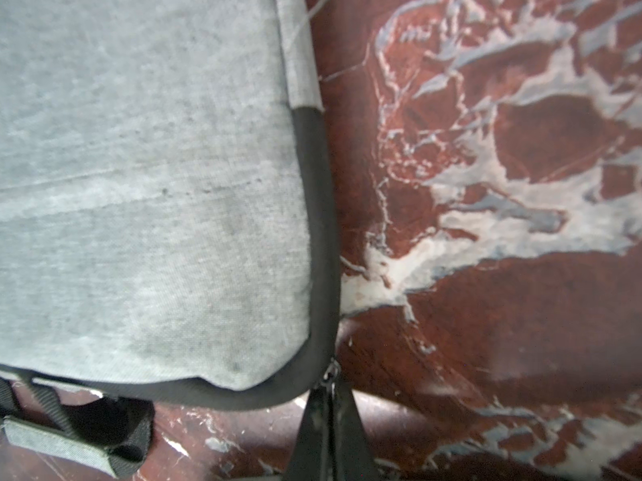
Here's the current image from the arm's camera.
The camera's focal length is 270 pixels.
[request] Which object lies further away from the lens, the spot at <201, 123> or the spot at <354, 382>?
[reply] the spot at <354, 382>
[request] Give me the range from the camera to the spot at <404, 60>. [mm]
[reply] 76 millimetres
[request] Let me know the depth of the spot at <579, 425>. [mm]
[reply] 78 millimetres
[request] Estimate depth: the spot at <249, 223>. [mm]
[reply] 74 millimetres
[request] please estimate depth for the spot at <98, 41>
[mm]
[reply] 74 millimetres
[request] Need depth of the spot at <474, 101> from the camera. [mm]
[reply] 72 millimetres
